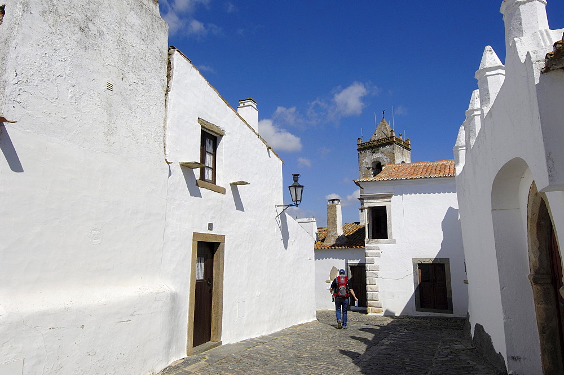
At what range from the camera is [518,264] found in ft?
17.4

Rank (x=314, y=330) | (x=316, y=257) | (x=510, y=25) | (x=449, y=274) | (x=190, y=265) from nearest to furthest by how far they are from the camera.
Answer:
(x=510, y=25) → (x=190, y=265) → (x=314, y=330) → (x=449, y=274) → (x=316, y=257)

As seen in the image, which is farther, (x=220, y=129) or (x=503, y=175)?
(x=220, y=129)

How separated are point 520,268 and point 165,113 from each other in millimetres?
5682

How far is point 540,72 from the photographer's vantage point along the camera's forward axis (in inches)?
138

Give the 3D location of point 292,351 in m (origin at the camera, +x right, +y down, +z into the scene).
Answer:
(0.21, 3.13, 7.73)

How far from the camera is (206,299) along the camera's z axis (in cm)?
750

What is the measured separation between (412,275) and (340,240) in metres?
4.32

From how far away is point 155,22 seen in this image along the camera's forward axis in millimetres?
6625

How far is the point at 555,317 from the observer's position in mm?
4797

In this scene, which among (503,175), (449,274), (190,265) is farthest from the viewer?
(449,274)

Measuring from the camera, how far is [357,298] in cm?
1778

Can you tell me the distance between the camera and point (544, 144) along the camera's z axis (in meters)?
3.38

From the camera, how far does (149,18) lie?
6.48m

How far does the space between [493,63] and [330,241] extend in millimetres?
13890

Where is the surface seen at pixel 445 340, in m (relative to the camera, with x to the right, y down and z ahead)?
(3.71, 3.46, 9.18)

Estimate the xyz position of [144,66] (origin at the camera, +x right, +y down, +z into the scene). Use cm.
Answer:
(-214, -188, 628)

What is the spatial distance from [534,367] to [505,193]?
2.19 metres

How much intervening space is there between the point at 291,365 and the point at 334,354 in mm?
1280

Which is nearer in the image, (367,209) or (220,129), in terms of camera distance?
(220,129)

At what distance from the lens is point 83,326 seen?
184 inches

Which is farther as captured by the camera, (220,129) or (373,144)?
(373,144)

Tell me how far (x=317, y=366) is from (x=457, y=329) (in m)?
6.43
